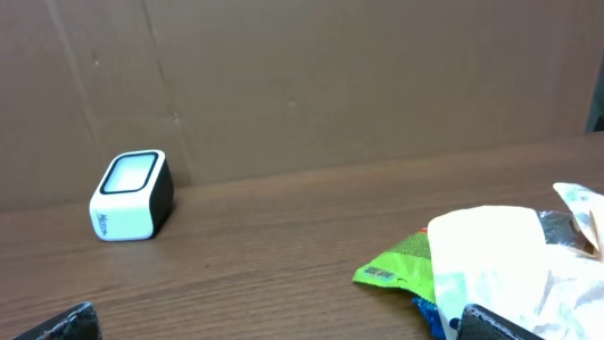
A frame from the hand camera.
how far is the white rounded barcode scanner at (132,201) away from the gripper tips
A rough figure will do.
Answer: About 0.44m
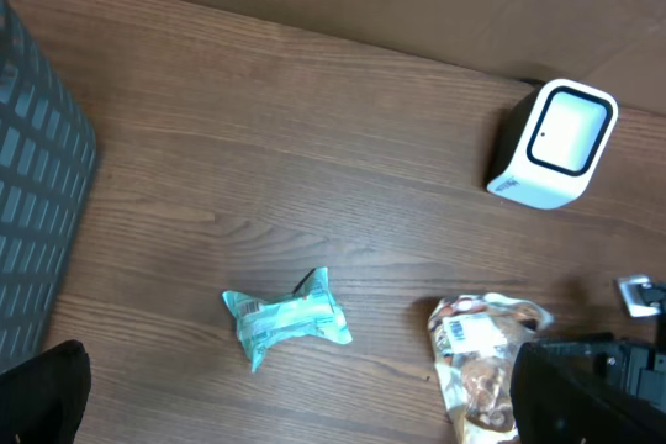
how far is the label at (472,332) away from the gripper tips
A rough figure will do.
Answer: About 0.39m
